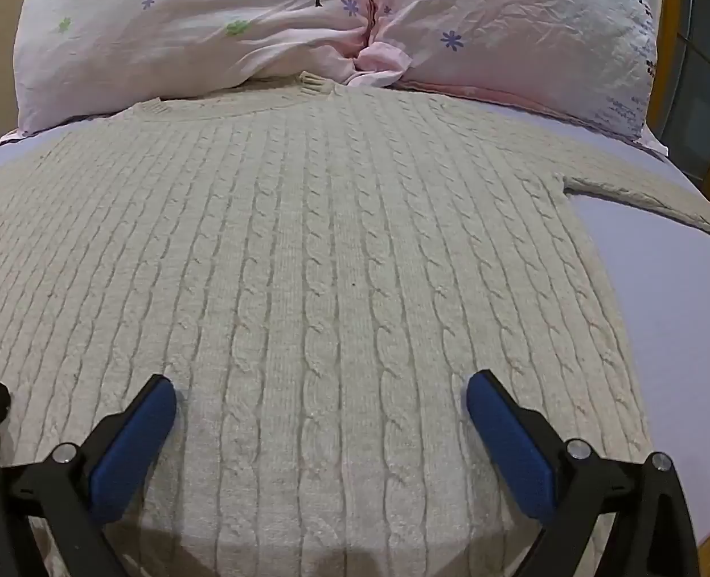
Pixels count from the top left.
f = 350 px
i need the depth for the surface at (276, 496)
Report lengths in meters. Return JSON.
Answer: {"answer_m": 0.092}
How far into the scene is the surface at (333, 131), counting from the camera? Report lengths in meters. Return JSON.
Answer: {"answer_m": 0.256}
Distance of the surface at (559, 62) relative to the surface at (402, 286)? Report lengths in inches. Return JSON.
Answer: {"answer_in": 15.4}
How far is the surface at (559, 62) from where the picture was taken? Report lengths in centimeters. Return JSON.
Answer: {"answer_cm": 30.9}
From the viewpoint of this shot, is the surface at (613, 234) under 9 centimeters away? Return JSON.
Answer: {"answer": false}
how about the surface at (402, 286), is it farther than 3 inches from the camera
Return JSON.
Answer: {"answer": true}
